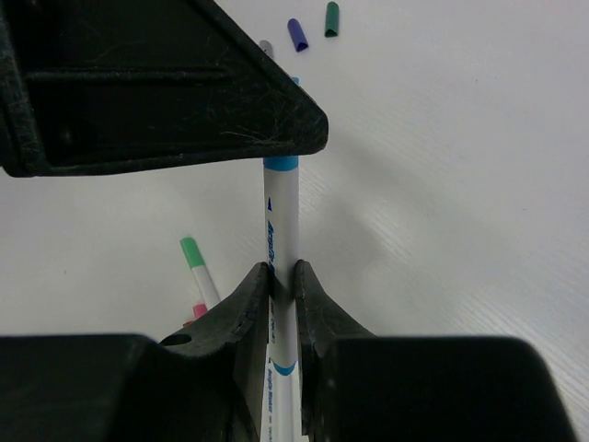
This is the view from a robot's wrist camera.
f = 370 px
viewer distance to the green-capped pen @ <197, 268>: 329 mm.
viewer distance to point <134, 20>: 92 mm.
viewer distance to the purple cap @ <298, 35>: 341 mm.
viewer distance to the green cap @ <331, 19>: 334 mm.
